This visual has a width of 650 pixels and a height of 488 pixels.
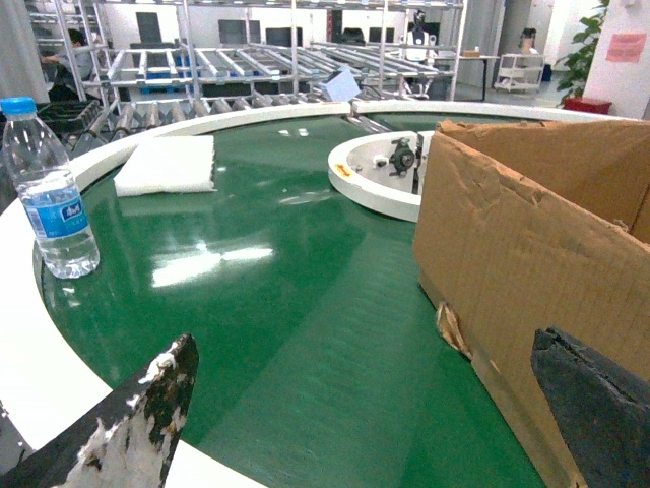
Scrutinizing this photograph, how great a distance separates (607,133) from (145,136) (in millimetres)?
991

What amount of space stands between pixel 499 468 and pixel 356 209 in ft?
1.655

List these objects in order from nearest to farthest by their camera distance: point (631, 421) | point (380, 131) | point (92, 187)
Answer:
1. point (631, 421)
2. point (92, 187)
3. point (380, 131)

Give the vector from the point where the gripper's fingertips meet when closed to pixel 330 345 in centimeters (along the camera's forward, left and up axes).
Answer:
(33.2, 1.4, -7.4)

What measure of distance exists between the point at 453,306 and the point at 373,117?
120.6 cm

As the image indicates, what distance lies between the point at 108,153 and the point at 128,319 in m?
0.600

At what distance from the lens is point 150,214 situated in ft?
2.377

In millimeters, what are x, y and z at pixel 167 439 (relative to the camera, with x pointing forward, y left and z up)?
(85, 35, -39)

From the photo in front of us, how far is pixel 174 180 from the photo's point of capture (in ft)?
2.651

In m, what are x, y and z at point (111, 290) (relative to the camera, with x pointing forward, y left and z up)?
(0.516, 0.282, -0.047)

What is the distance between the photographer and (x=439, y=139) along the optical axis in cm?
42.2

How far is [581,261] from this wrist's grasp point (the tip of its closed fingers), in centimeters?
20.1

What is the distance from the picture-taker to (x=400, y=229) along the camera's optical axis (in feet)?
2.216

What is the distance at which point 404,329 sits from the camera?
1.478ft

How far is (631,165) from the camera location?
0.513 meters

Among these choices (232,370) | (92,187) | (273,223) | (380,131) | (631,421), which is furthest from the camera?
(380,131)

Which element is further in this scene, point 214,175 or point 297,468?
point 214,175

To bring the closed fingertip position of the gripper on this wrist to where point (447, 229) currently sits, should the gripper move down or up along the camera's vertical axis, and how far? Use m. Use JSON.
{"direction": "up", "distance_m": 0.046}

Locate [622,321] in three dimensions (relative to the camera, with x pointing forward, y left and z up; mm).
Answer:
(220, -154, -37)

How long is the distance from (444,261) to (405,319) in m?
0.085

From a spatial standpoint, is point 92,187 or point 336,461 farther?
point 92,187

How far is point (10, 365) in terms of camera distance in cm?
35.2

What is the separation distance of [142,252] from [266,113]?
914 mm

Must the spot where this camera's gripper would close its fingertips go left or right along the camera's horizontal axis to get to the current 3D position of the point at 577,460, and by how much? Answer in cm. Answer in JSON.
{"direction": "right", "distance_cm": 4.5}

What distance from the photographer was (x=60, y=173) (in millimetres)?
477

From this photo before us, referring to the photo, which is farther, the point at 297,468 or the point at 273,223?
the point at 273,223

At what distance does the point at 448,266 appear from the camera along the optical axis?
416 millimetres
